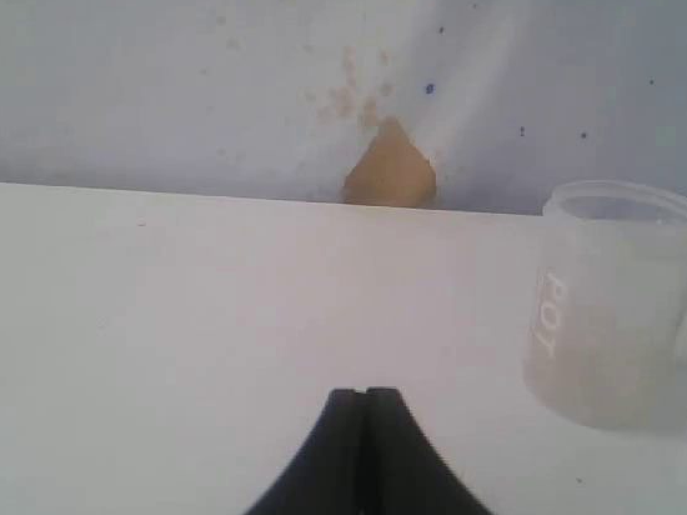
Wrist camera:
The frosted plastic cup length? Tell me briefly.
Based on the photo, the length of the frosted plastic cup is estimated at 0.160m.
